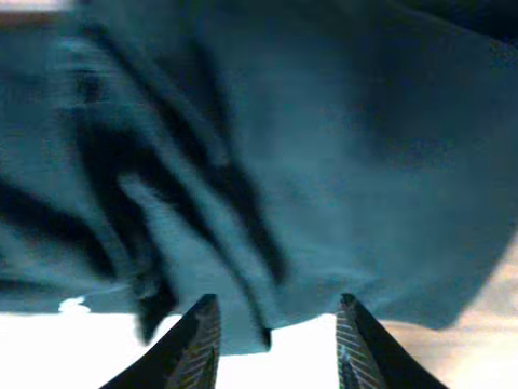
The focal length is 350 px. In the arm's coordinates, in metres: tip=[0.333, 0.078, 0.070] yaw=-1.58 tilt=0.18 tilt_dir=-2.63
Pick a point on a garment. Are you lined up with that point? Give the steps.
Garment: pixel (276, 155)
Spot straight below the gripper: (265, 174)
Error right in the image ≈ 0.006 m
Error up in the image ≈ 0.010 m
Image right, in the arm's axes = (cos(yaw), sin(yaw)) = (cos(-1.58), sin(-1.58)) = (-0.009, -1.000)
Image up, in the arm's axes = (-sin(yaw), cos(yaw)) = (1.000, -0.009)
Move = error right · image right + error up · image up = 0.006 · (-0.009, -1.000) + 0.010 · (1.000, -0.009) = (0.010, -0.006) m
Target = tip + move = (0.333, 0.078) + (0.010, -0.006) = (0.343, 0.072) m
Distance to move = √(0.010² + (-0.006)²) = 0.012 m
Lined up (within 0.02 m)? 0.012 < 0.02, so yes
